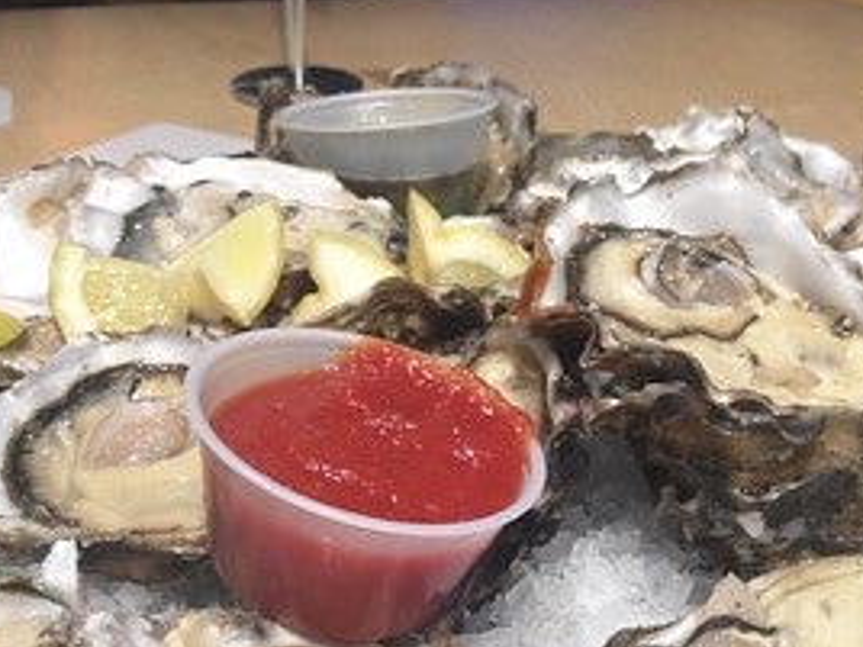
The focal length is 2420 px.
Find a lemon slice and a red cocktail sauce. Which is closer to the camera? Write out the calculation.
Lemon slice: pixel (111, 294), depth ≈ 53.6 cm
Red cocktail sauce: pixel (384, 436), depth ≈ 46.3 cm
Compare the depths: 46.3 < 53.6
Closer to the camera: red cocktail sauce
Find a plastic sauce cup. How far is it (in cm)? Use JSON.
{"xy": [320, 535], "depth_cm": 44.1}
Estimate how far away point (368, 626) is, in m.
0.453
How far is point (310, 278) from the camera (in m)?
0.541
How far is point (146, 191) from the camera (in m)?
0.572
